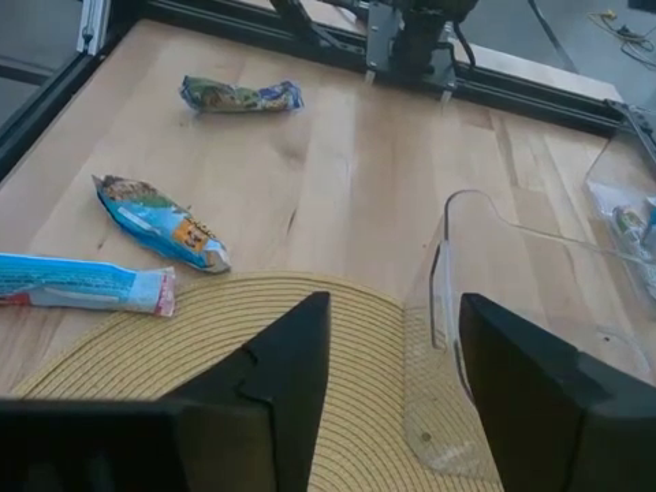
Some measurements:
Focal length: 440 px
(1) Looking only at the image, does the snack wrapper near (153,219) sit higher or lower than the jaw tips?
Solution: Higher.
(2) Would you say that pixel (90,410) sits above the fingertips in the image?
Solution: No.
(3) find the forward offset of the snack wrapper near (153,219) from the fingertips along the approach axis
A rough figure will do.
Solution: ~9 in.
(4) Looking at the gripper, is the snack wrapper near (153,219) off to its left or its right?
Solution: Left.
